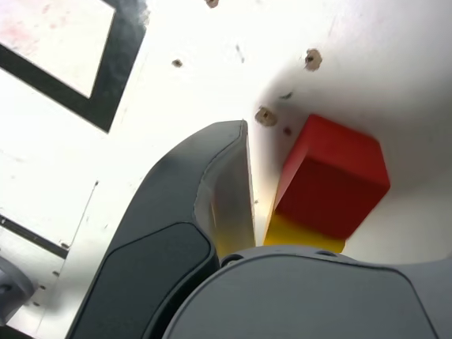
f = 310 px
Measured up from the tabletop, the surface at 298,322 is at 0.123 metres.
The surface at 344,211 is 0.041 metres above the tabletop.
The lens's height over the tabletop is 0.151 metres.
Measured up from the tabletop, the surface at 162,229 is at 0.105 metres.
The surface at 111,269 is 0.117 metres above the tabletop.
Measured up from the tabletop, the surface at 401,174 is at 0.000 metres.
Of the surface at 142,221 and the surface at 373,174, the surface at 373,174 is lower.
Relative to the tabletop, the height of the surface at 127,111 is 0.000 metres.
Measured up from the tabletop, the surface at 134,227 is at 0.106 metres.
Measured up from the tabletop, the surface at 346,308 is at 0.120 metres.
